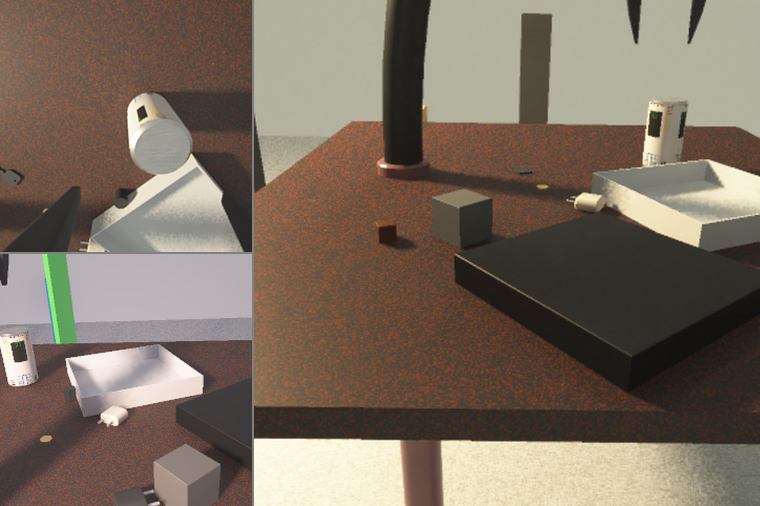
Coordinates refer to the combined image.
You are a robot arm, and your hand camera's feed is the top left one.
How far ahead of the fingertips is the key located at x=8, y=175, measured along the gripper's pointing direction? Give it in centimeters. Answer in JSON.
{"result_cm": 20.1}
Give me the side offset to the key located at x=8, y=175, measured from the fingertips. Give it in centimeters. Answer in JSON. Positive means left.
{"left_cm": 22.0}
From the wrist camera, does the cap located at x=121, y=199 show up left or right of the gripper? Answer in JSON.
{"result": "left"}
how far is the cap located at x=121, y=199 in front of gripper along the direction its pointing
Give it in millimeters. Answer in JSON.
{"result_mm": 185}
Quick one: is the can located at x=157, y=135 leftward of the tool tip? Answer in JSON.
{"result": false}
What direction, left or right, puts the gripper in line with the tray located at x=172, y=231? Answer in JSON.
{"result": "right"}
